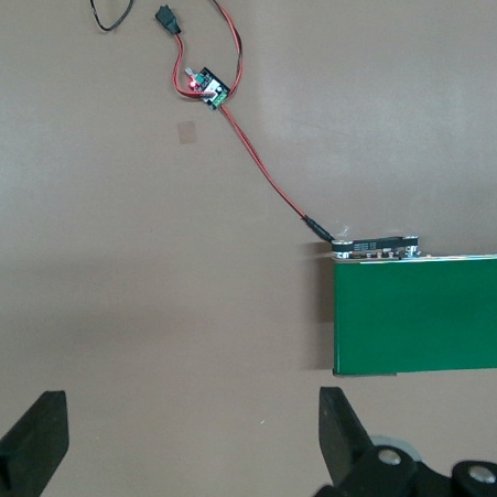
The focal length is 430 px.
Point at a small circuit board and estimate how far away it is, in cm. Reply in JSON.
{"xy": [203, 83], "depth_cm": 57.0}
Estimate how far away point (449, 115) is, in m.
0.583
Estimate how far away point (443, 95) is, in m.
0.580
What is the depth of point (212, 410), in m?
0.638
